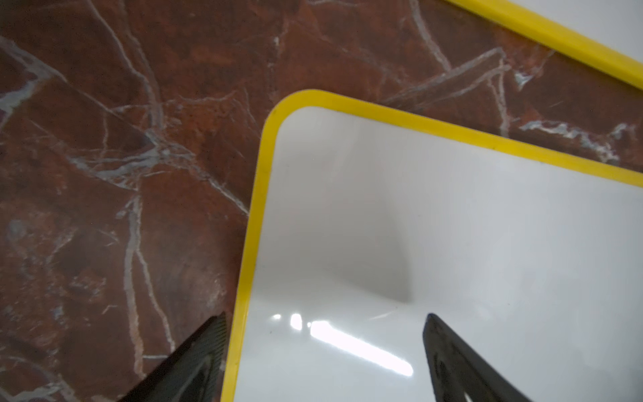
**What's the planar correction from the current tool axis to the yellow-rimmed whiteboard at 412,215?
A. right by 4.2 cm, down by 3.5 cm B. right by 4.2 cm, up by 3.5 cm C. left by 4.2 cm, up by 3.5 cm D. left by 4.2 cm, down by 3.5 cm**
B

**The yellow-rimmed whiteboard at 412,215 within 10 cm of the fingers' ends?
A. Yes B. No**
A

